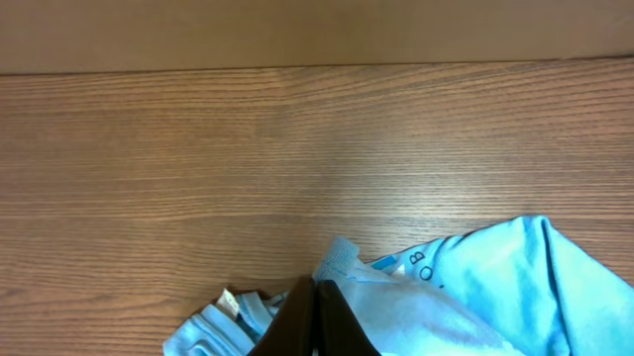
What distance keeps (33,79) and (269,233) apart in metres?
0.36

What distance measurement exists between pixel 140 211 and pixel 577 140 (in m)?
0.46

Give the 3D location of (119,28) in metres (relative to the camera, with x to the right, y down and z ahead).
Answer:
(-0.176, -0.133, 0.282)

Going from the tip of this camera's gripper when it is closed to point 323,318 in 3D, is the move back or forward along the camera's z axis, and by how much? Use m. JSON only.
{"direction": "back", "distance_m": 0.027}

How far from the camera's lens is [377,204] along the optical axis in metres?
0.33

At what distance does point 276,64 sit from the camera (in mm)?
353

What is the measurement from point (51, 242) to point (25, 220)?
0.04 m

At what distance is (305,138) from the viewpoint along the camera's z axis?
1.131ft

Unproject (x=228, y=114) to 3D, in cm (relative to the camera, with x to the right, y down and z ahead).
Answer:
(-10.0, -7.2, 35.9)

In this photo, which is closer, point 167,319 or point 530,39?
point 530,39

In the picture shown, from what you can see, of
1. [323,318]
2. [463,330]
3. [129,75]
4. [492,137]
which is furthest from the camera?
[129,75]

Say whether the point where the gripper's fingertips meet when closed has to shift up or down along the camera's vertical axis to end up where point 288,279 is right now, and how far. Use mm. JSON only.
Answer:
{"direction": "down", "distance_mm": 67}

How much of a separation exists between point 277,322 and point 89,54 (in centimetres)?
39.0

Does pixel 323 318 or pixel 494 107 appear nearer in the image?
pixel 323 318

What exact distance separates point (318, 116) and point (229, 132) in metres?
0.10

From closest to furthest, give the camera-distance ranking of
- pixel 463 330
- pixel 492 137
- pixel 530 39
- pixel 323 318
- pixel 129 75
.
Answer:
pixel 323 318 < pixel 463 330 < pixel 530 39 < pixel 492 137 < pixel 129 75

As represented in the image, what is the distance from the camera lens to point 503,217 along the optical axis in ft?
1.01

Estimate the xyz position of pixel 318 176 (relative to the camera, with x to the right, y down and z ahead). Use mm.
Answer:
(0, -2, 336)

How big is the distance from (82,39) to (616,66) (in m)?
0.52

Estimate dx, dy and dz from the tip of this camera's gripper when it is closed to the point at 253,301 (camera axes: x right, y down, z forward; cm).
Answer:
(-6.1, 8.2, 20.9)

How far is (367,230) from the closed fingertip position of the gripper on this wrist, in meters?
0.23

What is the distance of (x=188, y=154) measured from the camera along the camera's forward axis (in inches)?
14.02

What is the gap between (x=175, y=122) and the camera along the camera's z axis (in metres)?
0.36

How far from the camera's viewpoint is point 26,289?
351mm

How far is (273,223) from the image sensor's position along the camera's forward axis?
0.33 metres

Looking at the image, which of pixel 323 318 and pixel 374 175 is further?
pixel 374 175

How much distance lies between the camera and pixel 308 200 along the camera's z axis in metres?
0.33
